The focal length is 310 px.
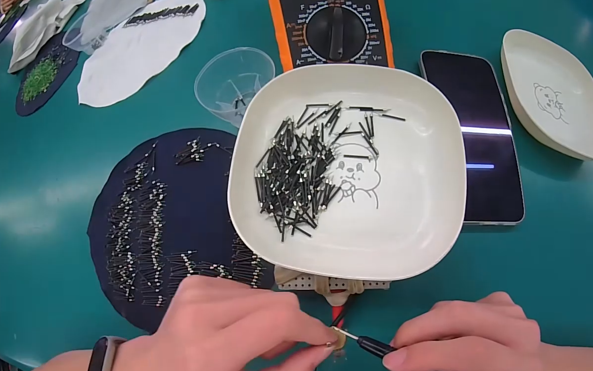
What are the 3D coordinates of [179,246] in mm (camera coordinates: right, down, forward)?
(-98, 49, 239)

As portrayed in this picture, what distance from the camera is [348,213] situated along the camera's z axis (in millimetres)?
198

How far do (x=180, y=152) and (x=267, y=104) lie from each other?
0.102 meters

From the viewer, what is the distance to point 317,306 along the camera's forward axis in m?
0.205

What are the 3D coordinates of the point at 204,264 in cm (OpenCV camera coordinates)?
(-7.4, 6.2, 23.2)

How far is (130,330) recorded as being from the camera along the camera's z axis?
0.226 metres

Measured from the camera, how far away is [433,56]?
9.95 inches

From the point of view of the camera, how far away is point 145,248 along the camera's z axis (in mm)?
241

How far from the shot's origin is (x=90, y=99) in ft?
1.032

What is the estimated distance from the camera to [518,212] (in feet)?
0.673

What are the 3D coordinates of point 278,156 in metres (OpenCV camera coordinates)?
(-0.013, -0.021, 0.216)

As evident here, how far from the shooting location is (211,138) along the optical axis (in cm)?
26.5

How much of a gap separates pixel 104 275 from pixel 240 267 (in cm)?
14.2

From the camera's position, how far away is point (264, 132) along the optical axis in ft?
0.708
